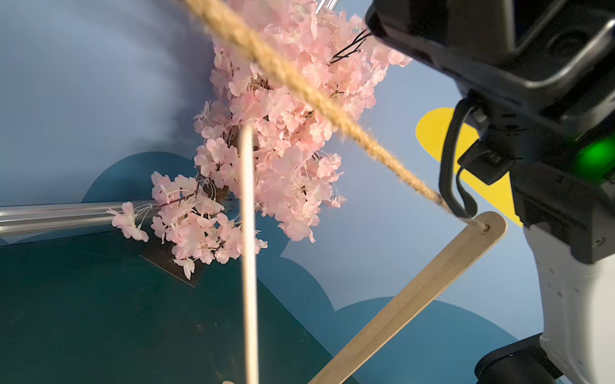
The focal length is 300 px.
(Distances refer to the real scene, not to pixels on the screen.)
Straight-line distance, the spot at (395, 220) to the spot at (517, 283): 26 cm.
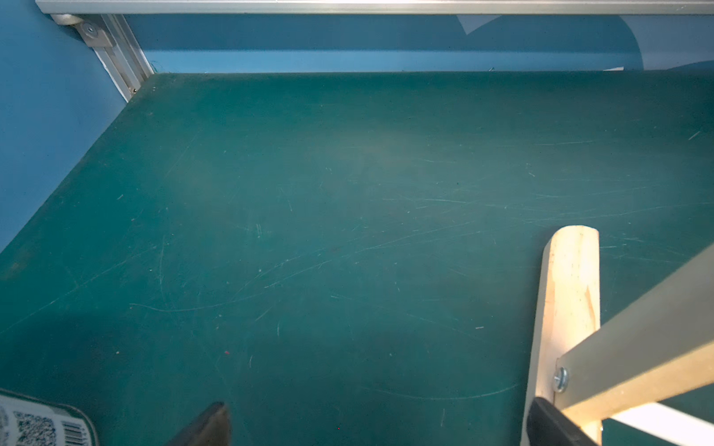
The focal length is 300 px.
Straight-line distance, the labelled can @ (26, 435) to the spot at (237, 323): 9 cm.
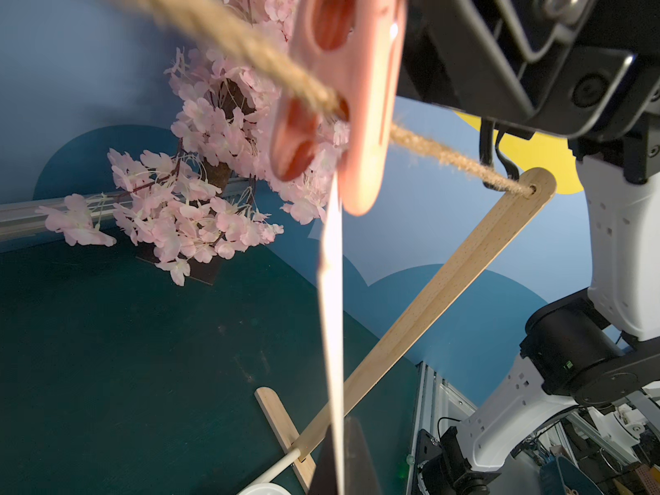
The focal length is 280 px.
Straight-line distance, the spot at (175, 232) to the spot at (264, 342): 28 cm.
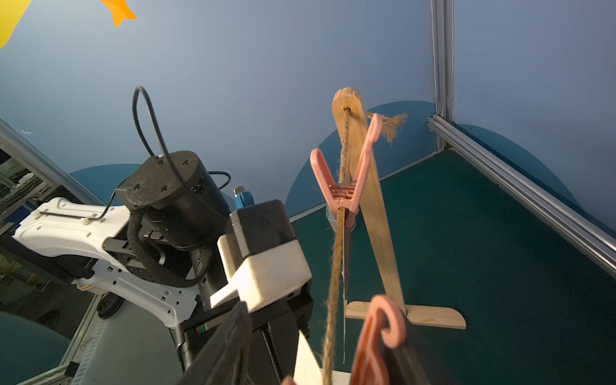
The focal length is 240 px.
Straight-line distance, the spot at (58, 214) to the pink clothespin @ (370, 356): 42 cm.
